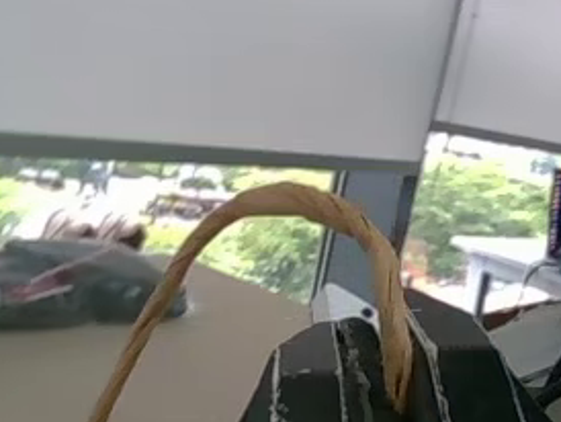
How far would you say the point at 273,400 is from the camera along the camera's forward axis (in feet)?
0.232

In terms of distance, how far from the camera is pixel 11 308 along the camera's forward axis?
0.630 m

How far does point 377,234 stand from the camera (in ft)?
0.299

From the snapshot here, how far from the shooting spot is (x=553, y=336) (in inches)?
14.12

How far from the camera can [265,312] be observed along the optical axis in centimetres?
80.3

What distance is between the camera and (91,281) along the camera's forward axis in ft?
2.248

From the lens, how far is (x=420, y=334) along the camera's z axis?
0.076 metres

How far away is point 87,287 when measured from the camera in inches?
26.78
